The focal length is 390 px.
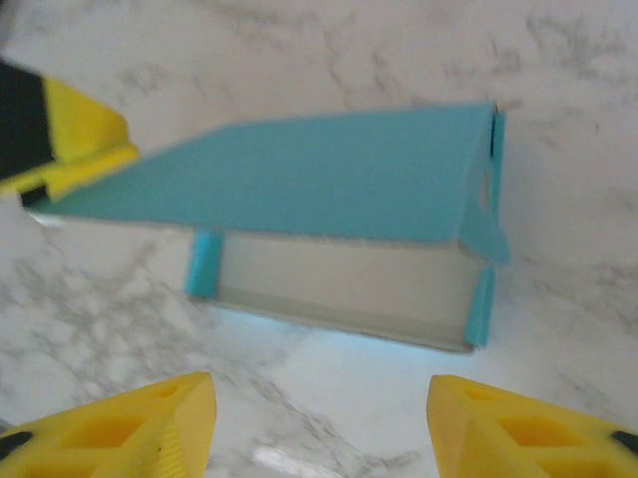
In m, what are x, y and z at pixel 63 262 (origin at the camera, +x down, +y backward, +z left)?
(0.020, -0.394, 0.259)

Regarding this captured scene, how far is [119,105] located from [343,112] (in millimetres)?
267

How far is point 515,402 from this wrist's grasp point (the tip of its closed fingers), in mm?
42

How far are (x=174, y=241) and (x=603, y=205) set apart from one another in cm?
30.3

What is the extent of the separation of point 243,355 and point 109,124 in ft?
0.57

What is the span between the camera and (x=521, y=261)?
21.8cm

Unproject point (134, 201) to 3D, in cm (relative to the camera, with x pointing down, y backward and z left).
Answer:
(-1.7, -16.8, 7.9)

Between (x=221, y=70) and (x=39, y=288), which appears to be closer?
(x=221, y=70)

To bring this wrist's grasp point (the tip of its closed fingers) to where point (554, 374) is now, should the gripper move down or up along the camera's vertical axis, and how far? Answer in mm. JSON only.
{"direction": "down", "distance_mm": 32}

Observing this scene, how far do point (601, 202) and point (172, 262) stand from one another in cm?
30.2

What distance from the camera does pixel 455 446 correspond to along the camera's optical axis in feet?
0.25

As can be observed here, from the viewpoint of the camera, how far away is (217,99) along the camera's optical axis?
35.3 cm

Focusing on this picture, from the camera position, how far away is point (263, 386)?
267 mm

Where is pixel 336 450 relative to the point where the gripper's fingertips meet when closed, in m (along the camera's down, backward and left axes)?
(0.091, -0.144, -0.010)

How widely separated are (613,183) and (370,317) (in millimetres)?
153

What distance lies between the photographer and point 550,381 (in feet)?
0.65

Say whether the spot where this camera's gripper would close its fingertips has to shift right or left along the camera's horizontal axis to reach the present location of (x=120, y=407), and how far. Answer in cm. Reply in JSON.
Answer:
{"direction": "left", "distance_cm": 3.7}

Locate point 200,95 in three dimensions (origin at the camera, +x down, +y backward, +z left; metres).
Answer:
(-0.137, -0.363, 0.109)

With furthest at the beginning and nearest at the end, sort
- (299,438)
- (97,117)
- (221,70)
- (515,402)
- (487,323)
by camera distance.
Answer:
(221,70) > (299,438) > (487,323) > (97,117) > (515,402)

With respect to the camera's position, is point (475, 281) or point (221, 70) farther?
point (221, 70)

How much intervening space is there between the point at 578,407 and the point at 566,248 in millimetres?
81

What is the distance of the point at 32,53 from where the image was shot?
529mm

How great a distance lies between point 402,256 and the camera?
0.25 m

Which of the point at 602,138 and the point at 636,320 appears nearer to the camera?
the point at 636,320

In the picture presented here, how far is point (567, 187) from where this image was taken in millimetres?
216

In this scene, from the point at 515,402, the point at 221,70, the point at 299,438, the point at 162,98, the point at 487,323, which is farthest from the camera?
the point at 162,98

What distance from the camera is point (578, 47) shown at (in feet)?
0.76
